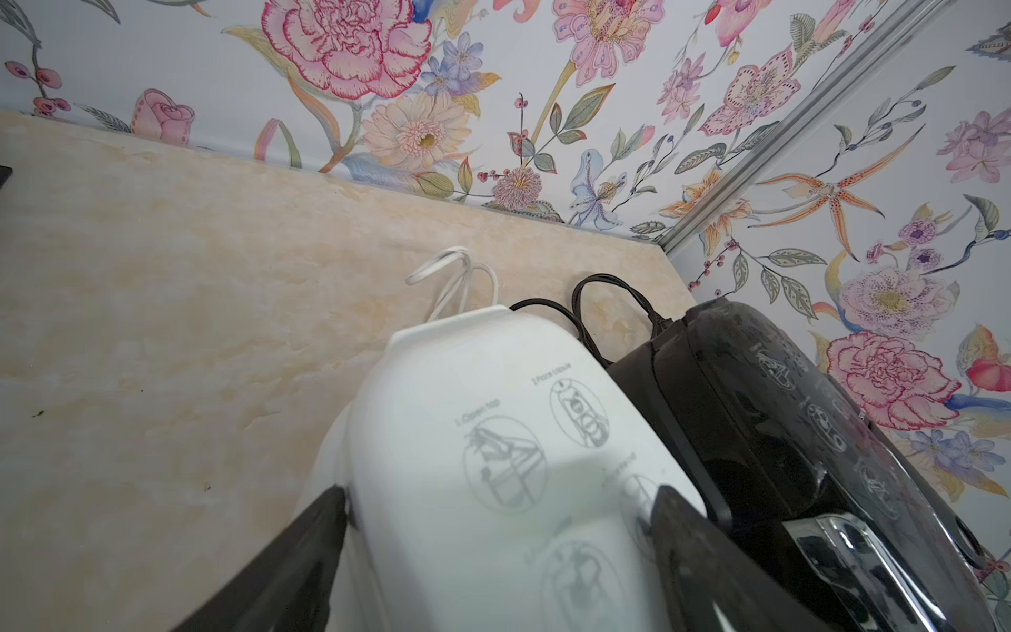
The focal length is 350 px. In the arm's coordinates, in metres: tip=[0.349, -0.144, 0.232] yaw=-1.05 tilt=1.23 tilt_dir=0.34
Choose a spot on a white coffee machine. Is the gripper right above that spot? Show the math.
White coffee machine: at (493, 437)
Spot straight below the gripper: (501, 508)
Error right in the picture ≈ -0.009 m
Error up in the picture ≈ 0.013 m
Picture right, in the arm's axes = (cos(yaw), sin(yaw)) = (cos(-1.05), sin(-1.05)) = (0.498, -0.867)
Picture up, in the arm's axes = (-sin(yaw), cos(yaw)) = (0.867, 0.498)
Move = error right × picture right + error up × picture up = -0.009 × (0.498, -0.867) + 0.013 × (0.867, 0.498) = (0.007, 0.014) m
New position = tip + move = (0.349, -0.144) + (0.007, 0.014) = (0.356, -0.130) m
Distance to move = √(0.007² + 0.014²) = 0.016 m
Lined up (within 0.02 m)? 0.016 < 0.02, so yes
